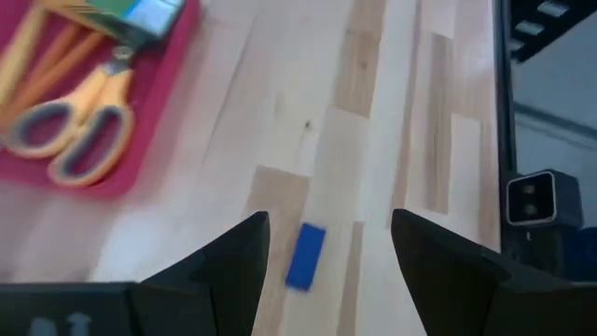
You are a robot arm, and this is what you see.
### If you cut the photo in half but wanted to keep the yellow-handled scissors, which half would you keep, right or left?
A: left
B: right
A

### Which half of the photo could you skip when looking for the part of the pink case at (x=159, y=60), left or right?
A: right
B: left
A

